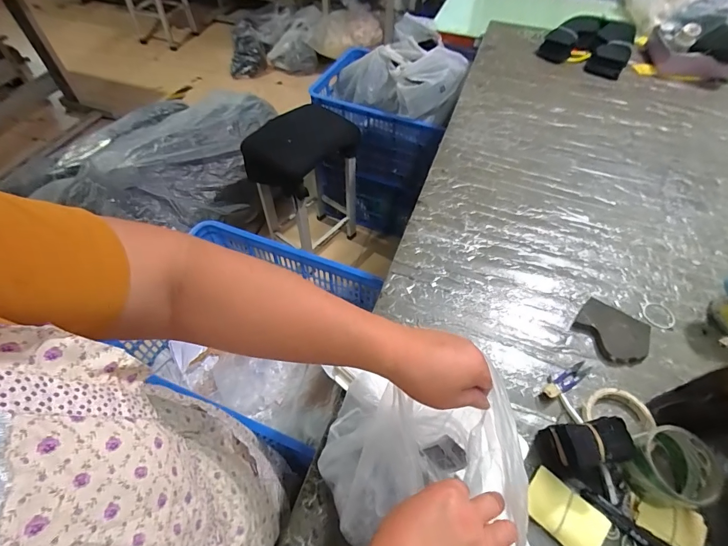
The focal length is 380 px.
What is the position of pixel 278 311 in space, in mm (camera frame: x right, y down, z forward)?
(-75, 34, 329)

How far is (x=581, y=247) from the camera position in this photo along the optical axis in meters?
0.728

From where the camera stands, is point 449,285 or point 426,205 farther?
point 426,205

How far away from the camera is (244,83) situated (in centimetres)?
248.2

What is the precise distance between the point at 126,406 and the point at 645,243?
86.9 cm

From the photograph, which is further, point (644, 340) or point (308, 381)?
point (308, 381)

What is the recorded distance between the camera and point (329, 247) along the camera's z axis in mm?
1750

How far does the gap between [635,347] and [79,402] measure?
685mm

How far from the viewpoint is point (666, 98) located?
997 millimetres

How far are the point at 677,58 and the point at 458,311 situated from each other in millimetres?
1005

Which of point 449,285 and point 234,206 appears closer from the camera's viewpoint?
point 449,285

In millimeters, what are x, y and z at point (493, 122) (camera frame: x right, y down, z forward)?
(328, -381, 956)

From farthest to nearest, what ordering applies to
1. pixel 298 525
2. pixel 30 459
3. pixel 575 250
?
1. pixel 575 250
2. pixel 298 525
3. pixel 30 459

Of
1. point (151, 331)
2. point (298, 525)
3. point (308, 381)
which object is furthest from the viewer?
point (308, 381)

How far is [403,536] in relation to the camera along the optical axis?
310 mm

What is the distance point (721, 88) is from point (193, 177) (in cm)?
171.8

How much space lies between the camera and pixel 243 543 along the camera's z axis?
0.354m

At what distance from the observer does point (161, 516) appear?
0.234 meters

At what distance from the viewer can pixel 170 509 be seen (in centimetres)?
24.3

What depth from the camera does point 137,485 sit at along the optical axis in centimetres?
22.5

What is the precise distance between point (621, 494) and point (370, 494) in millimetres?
324

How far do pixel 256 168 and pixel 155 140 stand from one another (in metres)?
0.561

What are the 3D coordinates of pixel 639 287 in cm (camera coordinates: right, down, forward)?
(49.5, 2.6, 67.8)
